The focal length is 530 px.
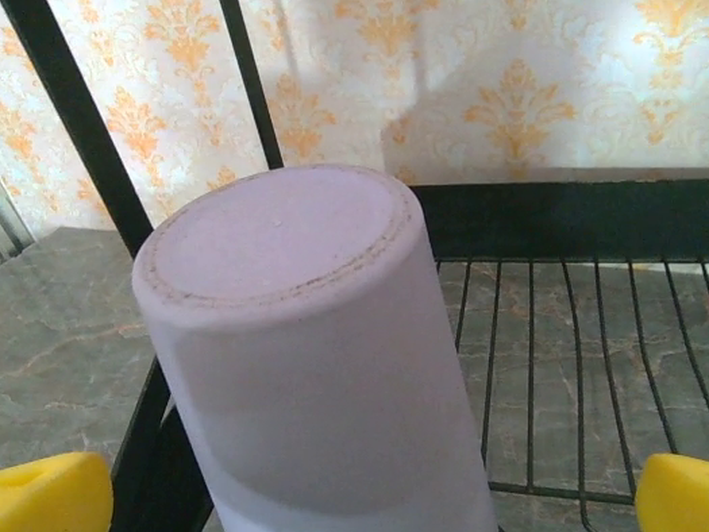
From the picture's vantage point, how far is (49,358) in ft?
1.140

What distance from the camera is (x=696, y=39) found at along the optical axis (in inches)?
9.57

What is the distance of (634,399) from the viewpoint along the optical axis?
0.750 ft

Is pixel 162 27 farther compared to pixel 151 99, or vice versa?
pixel 151 99

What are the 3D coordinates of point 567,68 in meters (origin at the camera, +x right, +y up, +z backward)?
(0.111, 0.103, -0.271)

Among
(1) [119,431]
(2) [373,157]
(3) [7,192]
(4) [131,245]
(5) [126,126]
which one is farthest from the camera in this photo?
(3) [7,192]

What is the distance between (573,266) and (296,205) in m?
0.230

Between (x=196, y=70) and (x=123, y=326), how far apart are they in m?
0.180

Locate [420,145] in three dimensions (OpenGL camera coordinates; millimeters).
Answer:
(41, 75, -328)

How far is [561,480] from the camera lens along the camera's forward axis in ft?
0.643

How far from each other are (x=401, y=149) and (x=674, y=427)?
8.39 inches

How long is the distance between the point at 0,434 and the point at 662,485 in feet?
1.100

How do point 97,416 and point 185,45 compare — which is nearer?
point 97,416

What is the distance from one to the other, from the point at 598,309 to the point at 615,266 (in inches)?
1.35

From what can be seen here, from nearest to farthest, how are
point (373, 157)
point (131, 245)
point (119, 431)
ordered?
point (131, 245) → point (119, 431) → point (373, 157)

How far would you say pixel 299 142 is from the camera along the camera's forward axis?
361 mm

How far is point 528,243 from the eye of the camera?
0.302m

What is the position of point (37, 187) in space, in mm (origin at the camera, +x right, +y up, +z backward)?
(-296, 74, -502)

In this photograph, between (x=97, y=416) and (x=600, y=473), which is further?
(x=97, y=416)

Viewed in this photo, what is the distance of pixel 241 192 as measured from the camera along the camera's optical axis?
127 millimetres

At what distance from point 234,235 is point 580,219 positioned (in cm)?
23.1

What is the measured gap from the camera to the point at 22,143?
0.474 meters

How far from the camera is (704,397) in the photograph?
0.717ft
